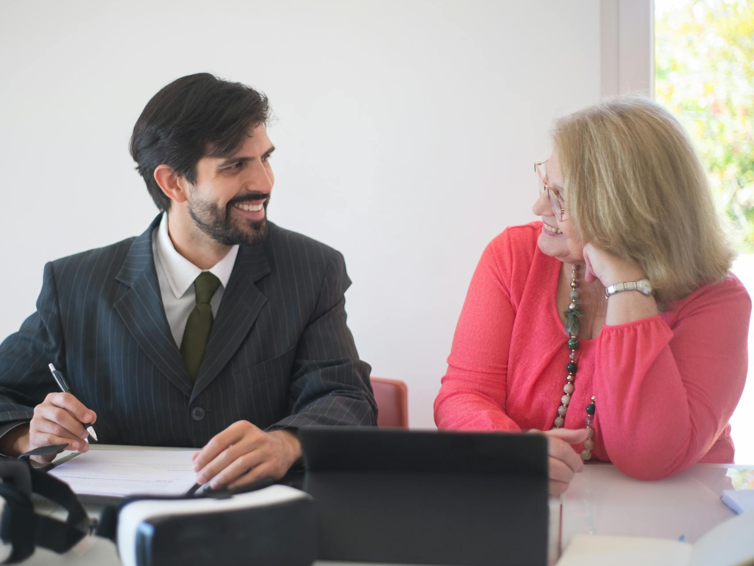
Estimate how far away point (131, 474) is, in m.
1.174
